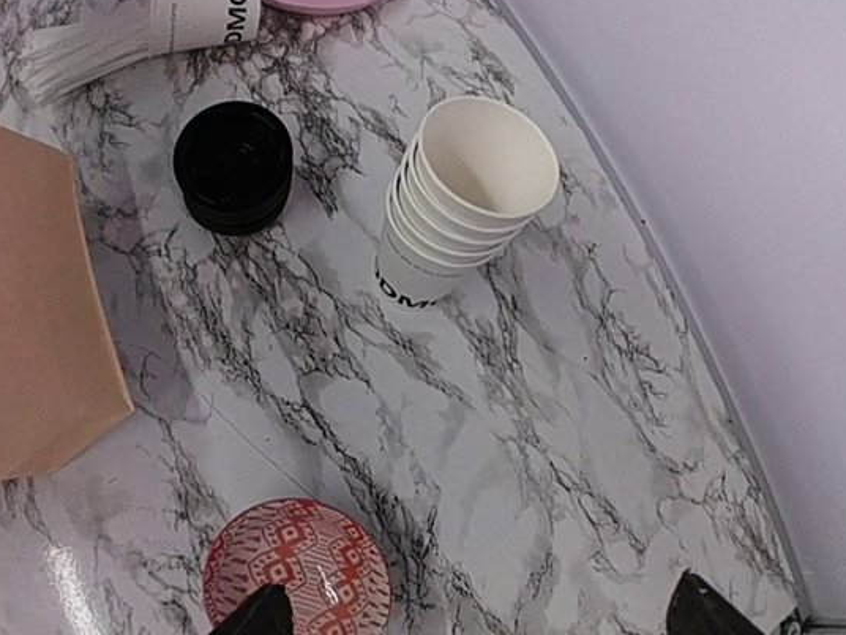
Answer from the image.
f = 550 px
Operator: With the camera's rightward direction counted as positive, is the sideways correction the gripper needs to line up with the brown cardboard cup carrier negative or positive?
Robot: negative
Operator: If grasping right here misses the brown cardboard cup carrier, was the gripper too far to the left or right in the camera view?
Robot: right
